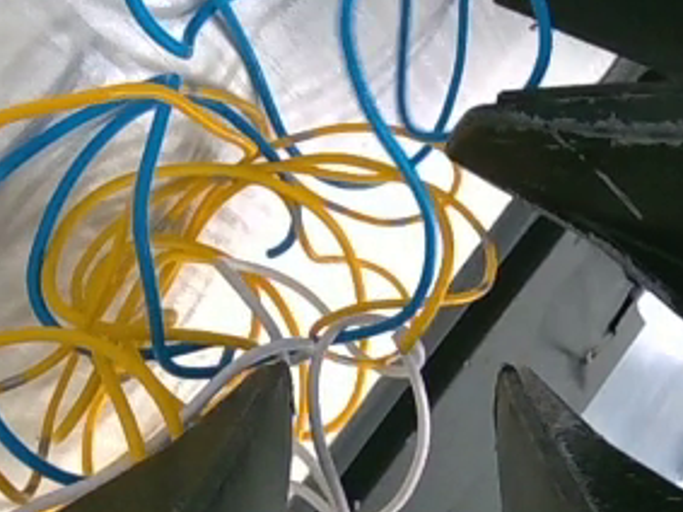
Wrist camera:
- How far does the spot at (623, 6) lie from the point of view of this shot?
- It's about 15.7cm away.
- Of the spot at (539, 462) and the spot at (372, 375), is the latter farther from the camera? Answer yes or no.
- Yes.
- Please report the distance between the lens and the spot at (479, 320).
- Its depth is about 28.8cm.
- Can you tell me which is farther away, the spot at (213, 474) or the spot at (56, 327)?
- The spot at (56, 327) is further.
- What's the depth to the spot at (334, 457)?
- 26.7cm.
- Could you work out the distance between the spot at (56, 327) and the spot at (623, 6)?
- It's about 10.7cm.
- Estimate how far the spot at (479, 320) lies from the spot at (539, 462) in the physical scene.
- Around 19.0cm.
- Taking depth into account, what's the distance between the spot at (334, 457) and the spot at (213, 474)?
- 17.5cm
